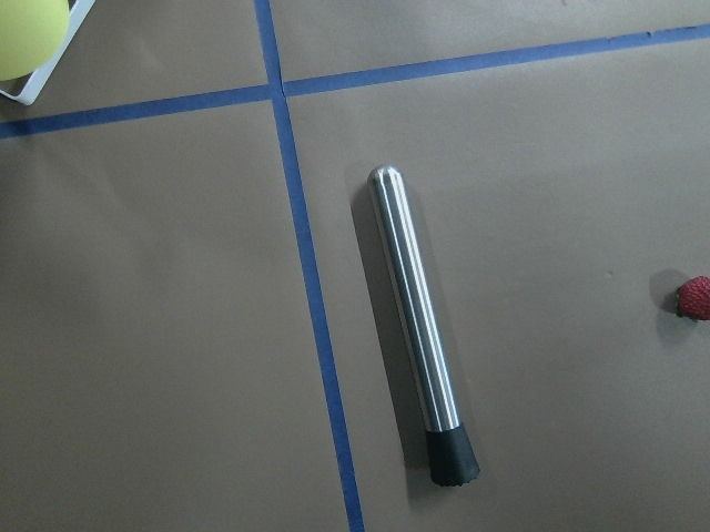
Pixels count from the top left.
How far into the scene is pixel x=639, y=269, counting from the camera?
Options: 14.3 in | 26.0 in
14.3 in
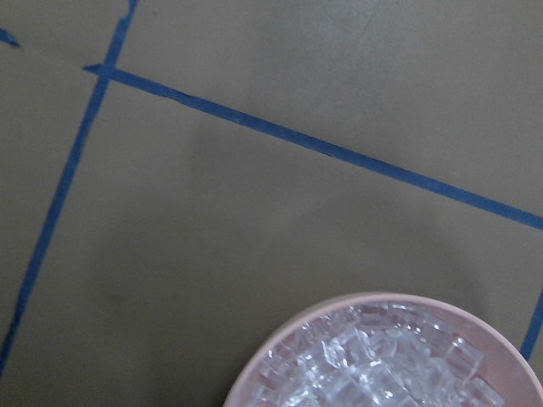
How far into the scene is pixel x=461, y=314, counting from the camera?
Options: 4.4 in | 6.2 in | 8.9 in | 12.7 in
8.9 in
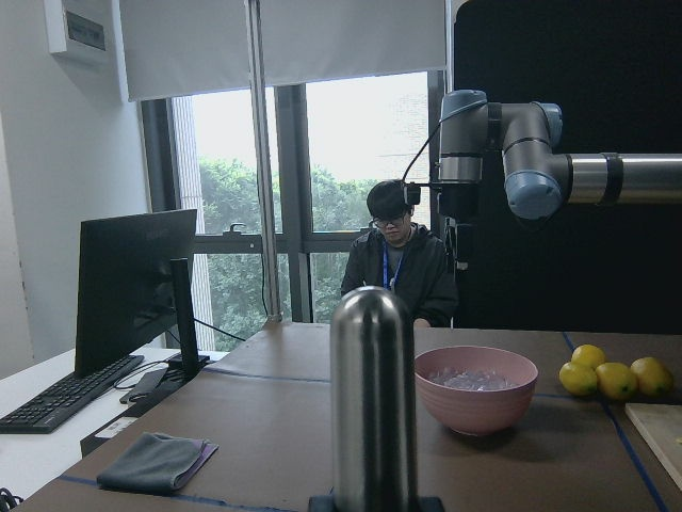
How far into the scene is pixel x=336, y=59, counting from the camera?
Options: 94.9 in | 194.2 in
94.9 in
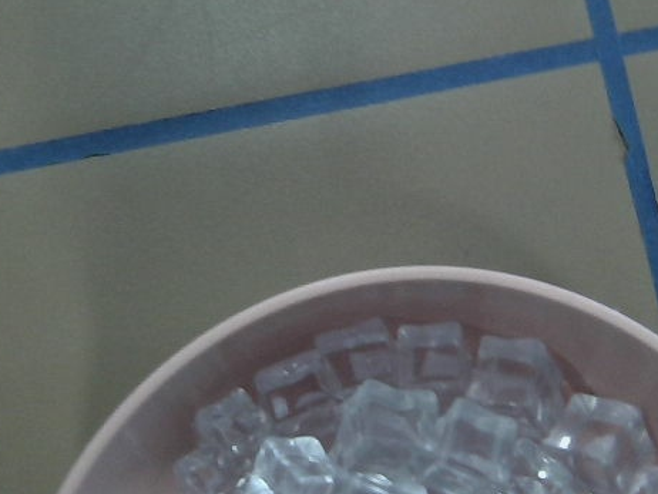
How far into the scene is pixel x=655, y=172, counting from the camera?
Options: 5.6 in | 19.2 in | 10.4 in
10.4 in
